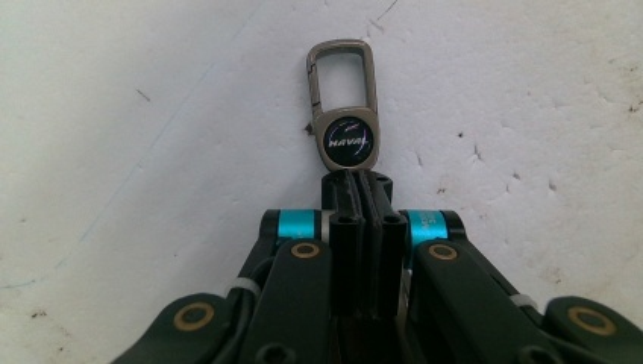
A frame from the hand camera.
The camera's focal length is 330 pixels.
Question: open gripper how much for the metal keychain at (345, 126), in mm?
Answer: Looks like 21 millimetres.

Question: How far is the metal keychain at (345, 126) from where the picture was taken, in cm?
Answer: 8.9 centimetres or so.

